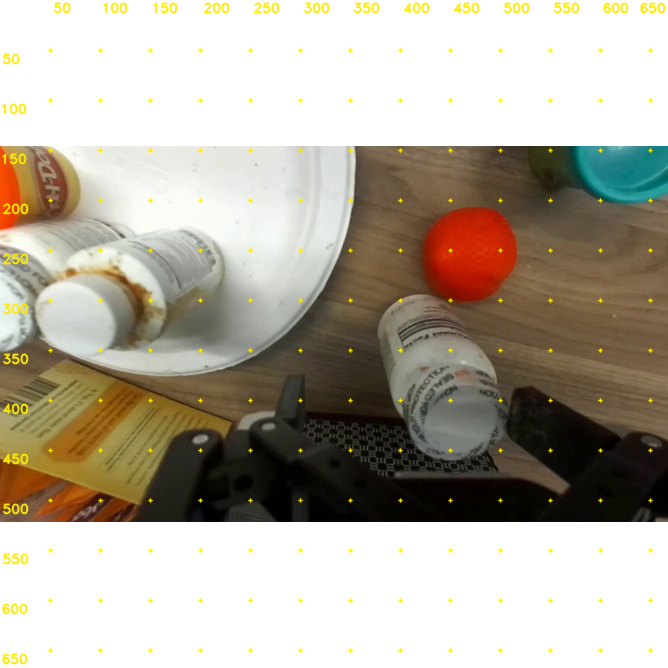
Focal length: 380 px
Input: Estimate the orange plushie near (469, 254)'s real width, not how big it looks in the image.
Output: 4.3 cm
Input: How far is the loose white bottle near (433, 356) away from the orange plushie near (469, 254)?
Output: 5.1 cm
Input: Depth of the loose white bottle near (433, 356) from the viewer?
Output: 15.1 cm
